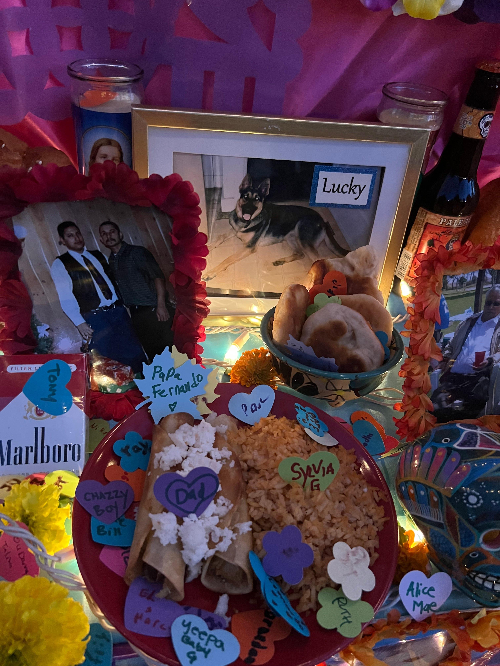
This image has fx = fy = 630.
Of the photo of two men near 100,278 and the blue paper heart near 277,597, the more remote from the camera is the photo of two men.
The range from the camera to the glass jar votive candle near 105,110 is 48.9 centimeters.
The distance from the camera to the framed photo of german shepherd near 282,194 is 55.5 centimeters.
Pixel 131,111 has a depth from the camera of 49.4 centimeters.
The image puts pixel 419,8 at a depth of 48.1 centimeters.
